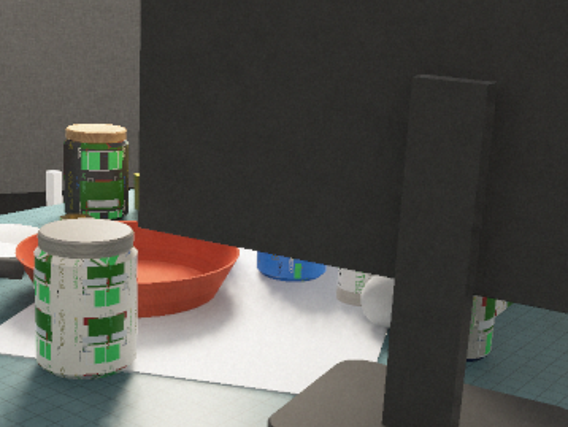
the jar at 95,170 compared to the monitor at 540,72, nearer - the monitor
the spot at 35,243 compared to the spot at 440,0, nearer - the spot at 440,0
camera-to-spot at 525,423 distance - 73.7cm
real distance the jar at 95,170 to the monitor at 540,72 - 77.8cm
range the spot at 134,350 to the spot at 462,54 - 38.6cm
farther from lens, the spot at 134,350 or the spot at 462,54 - the spot at 134,350
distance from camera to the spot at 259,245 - 77.6cm
